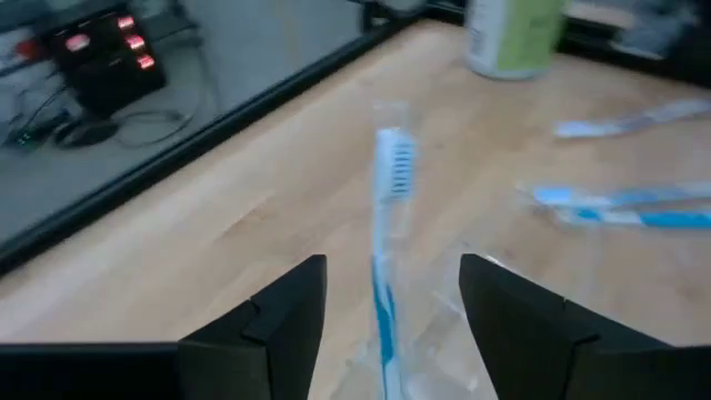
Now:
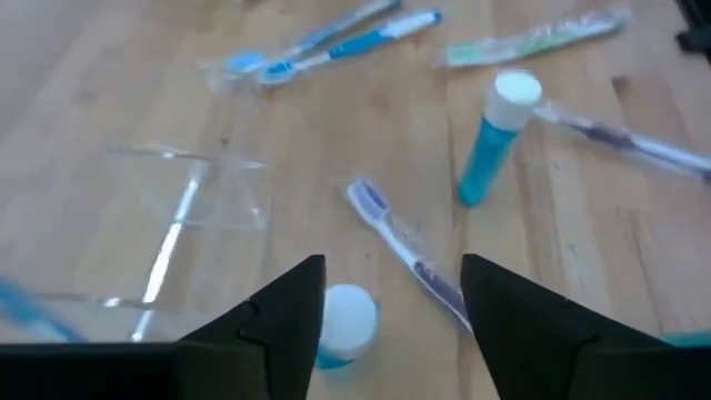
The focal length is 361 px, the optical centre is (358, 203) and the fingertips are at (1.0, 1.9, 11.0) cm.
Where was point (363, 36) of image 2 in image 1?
[683, 214]
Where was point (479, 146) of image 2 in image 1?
out of view
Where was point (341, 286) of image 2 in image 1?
out of view
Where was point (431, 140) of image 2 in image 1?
out of view
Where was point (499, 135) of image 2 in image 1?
out of view
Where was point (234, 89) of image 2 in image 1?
[535, 214]
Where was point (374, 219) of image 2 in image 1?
out of view
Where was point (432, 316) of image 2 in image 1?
out of view
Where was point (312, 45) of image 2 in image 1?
[627, 204]
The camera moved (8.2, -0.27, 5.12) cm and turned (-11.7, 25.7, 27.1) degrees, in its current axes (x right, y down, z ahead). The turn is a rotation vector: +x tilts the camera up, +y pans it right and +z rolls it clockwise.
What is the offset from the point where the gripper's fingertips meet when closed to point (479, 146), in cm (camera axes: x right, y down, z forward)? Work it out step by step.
Match in image 1: out of view, so can't triangulate
Depth ~ 20.5 cm
Right of the camera = (x - centre x) * depth / focal length = (479 - 358) * 20.5 / 361 = 6.9 cm
Down from the camera = (y - centre y) * depth / focal length = (146 - 203) * 20.5 / 361 = -3.2 cm
Offset = (right, down, depth) - fingertips = (6.9, -3.2, 20.5) - (1.0, 1.9, 11.0) = (5.9, -5.1, 9.5) cm
Is that point where the fingertips would close? no
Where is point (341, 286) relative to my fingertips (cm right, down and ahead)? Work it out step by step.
Match in image 1: out of view, so can't triangulate
Depth ~ 13.5 cm
Right of the camera = (x - centre x) * depth / focal length = (341 - 358) * 13.5 / 361 = -0.6 cm
Down from the camera = (y - centre y) * depth / focal length = (286 - 203) * 13.5 / 361 = 3.1 cm
Offset = (right, down, depth) - fingertips = (-0.6, 3.1, 13.5) - (1.0, 1.9, 11.0) = (-1.6, 1.2, 2.5) cm
Is that point where the fingertips would close? no
